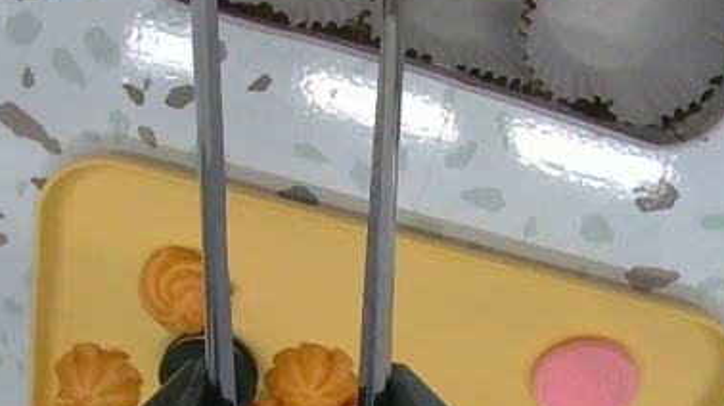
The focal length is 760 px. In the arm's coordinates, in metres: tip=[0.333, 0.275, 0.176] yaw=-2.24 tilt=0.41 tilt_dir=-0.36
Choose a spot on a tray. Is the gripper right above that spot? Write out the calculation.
Tray: at (475, 315)
Where the gripper would land: (360, 140)
Error right in the picture ≈ 0.052 m
Error up in the picture ≈ -0.076 m
Picture right, in the arm's axes = (cos(yaw), sin(yaw)) = (cos(-2.24), sin(-2.24)) = (-0.620, -0.784)
Picture up, in the arm's axes = (-sin(yaw), cos(yaw)) = (0.784, -0.620)
Move = error right × picture right + error up × picture up = 0.052 × (-0.620, -0.784) + (-0.076) × (0.784, -0.620) = (-0.092, 0.006) m
Target = tip + move = (0.333, 0.275) + (-0.092, 0.006) = (0.241, 0.281) m
Distance to move = √((-0.092)² + 0.006²) = 0.092 m
Lined up (within 0.02 m)? 0.092 ≥ 0.02, so no
